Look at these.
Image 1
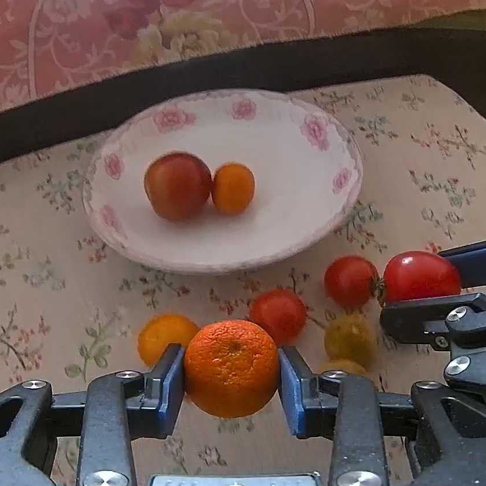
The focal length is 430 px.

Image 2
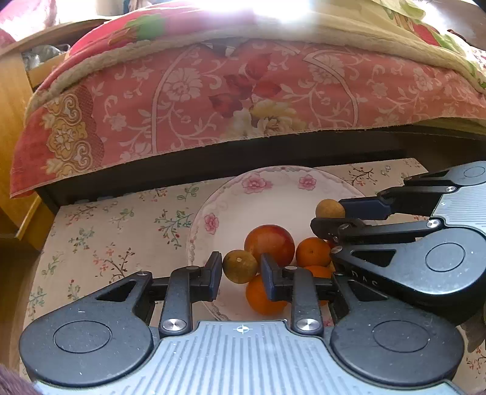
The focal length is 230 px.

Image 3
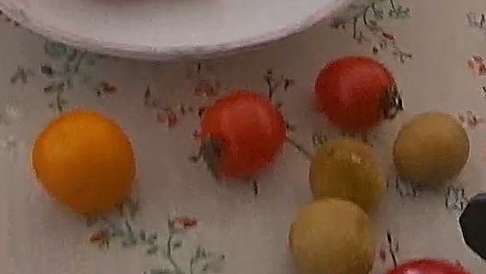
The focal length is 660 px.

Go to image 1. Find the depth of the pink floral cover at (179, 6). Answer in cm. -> Estimated at 31.0 centimetres.
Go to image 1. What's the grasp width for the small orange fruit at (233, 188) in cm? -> Best guess: 2.6 centimetres.
